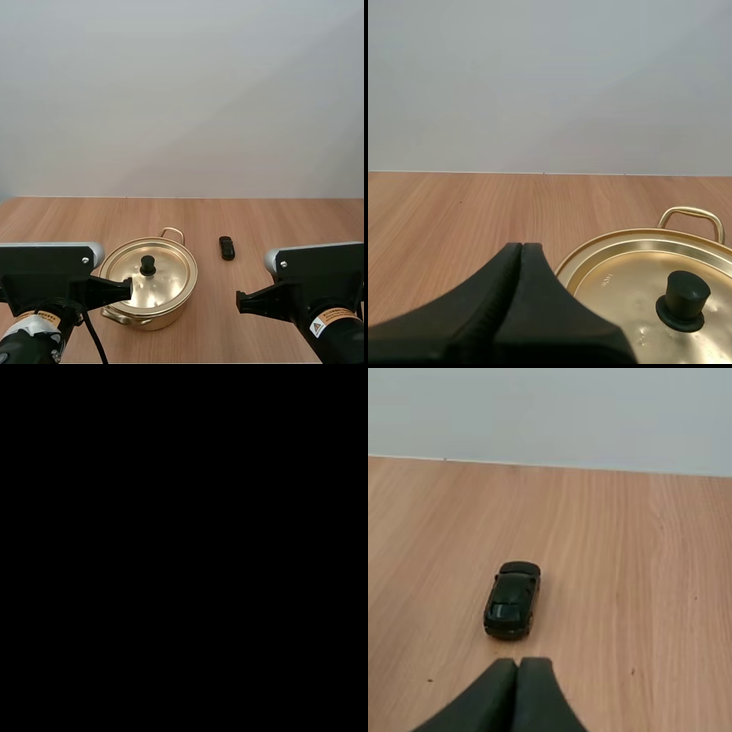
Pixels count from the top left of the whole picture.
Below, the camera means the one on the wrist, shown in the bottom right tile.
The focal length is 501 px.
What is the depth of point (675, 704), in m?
0.264
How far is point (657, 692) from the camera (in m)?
0.270
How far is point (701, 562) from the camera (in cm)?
36.6
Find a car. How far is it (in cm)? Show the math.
Location: (512, 600)
Endpoints: (489, 595), (534, 605)
Span in the image = sqrt((534 - 489)^2 + (605 - 595)^2) = 46 px
Actual span: about 2.8 cm
Depth = focal length * actual span / span in the image = 501 * 2.8 / 46 = 30.5 cm
